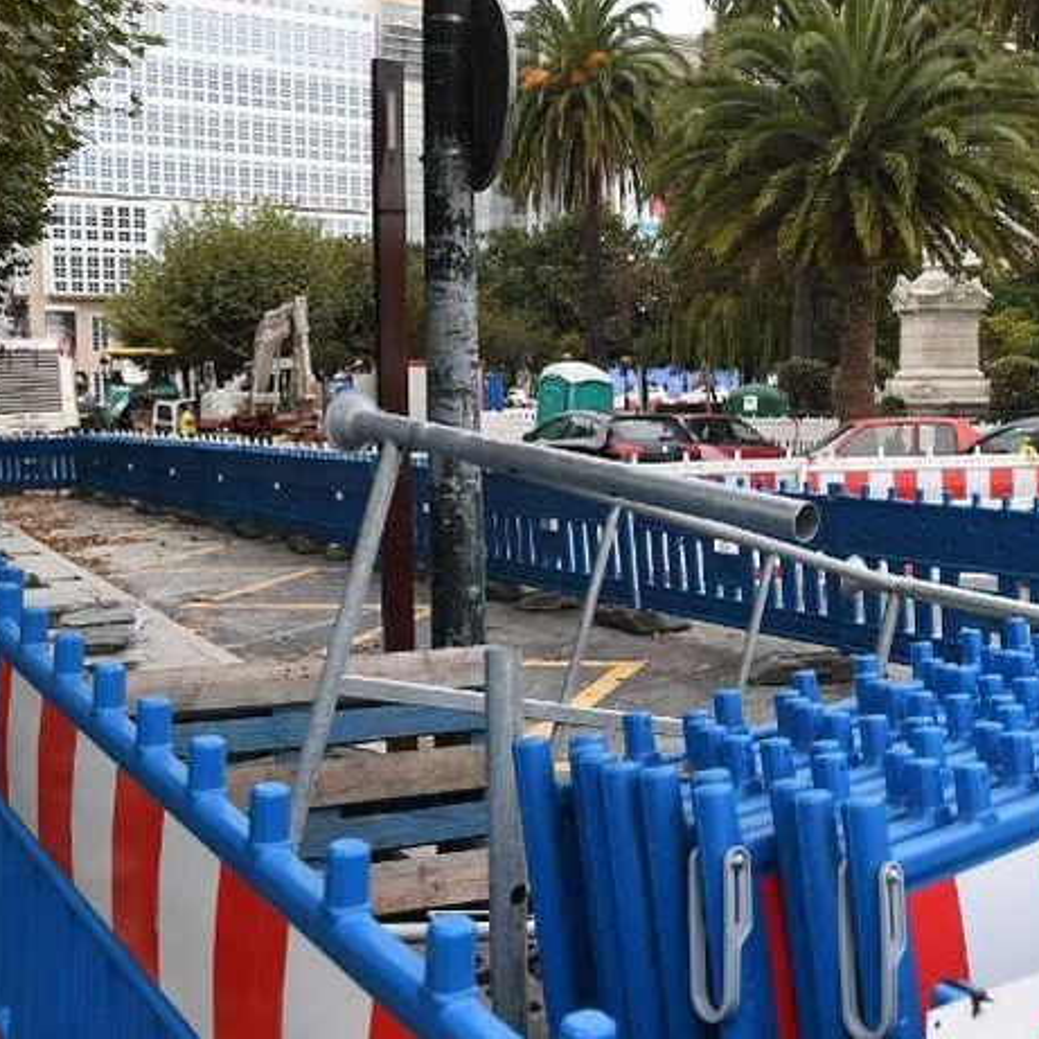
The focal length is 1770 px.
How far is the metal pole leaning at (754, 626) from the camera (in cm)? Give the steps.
Edge pixels: (771, 554), (737, 686)
True size ≈ 37.2 cm
Apparent size = √((771 − 737)² + (686 − 554)²) = 136 px
Distance = focal length × true size / apparent size = 1770 × 37.2 / 136 = 484.1 cm
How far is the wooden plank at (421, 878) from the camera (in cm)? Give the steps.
Edge pixels: (370, 889), (487, 876)
True size ≈ 27.1 cm
Apparent size = √((487 − 370)² + (889 − 876)²) = 118 px
Distance = focal length × true size / apparent size = 1770 × 27.1 / 118 = 406.5 cm
